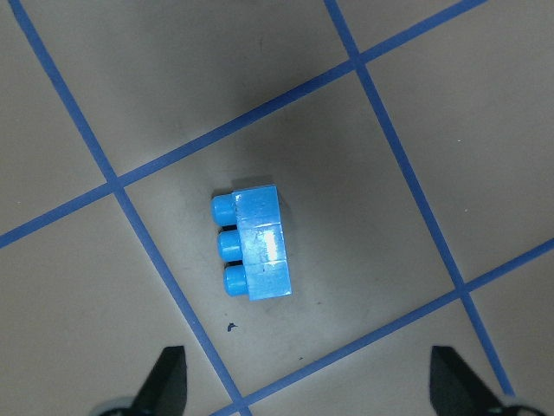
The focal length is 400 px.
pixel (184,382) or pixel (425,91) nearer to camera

pixel (184,382)

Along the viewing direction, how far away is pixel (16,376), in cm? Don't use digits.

thirty-seven centimetres

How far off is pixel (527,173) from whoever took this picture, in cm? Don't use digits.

thirty-eight centimetres

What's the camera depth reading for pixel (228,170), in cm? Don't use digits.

thirty-six centimetres

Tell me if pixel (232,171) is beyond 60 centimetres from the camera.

no

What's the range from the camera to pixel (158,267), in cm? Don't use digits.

thirty-seven centimetres

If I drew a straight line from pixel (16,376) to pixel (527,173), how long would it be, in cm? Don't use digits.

fifty-one centimetres

